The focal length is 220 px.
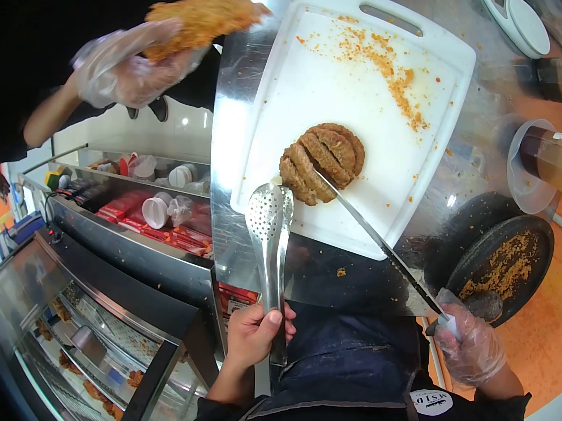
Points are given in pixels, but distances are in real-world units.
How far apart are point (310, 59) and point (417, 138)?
0.159m

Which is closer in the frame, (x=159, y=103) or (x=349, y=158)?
(x=349, y=158)

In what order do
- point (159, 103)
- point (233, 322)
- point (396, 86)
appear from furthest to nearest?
point (159, 103), point (233, 322), point (396, 86)

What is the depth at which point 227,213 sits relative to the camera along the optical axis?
1.120 feet

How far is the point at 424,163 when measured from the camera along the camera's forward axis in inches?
9.24

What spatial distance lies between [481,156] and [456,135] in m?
0.061

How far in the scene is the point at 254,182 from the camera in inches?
11.61

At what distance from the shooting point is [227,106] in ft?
0.884

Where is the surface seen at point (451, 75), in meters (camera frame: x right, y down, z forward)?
(0.205, -0.171, 0.173)

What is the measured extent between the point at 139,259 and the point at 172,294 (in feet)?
0.398

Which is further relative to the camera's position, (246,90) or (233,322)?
(233,322)

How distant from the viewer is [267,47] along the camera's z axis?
22.6 centimetres

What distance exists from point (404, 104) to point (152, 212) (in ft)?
2.976

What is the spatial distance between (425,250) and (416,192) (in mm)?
114

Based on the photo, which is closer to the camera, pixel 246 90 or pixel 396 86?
pixel 396 86

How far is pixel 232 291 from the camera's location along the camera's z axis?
0.577 meters

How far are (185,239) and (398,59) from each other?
0.822 m

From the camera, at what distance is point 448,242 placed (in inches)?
11.16

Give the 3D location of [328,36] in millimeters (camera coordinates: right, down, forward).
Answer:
(49, -201, 193)

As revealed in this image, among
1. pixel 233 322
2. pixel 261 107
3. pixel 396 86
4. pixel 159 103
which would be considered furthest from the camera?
pixel 159 103

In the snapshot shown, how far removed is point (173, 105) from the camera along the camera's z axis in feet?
3.628

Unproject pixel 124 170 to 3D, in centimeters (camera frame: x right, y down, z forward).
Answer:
(-92.5, -23.2, 105.1)

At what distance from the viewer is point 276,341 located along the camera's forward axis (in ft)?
0.911
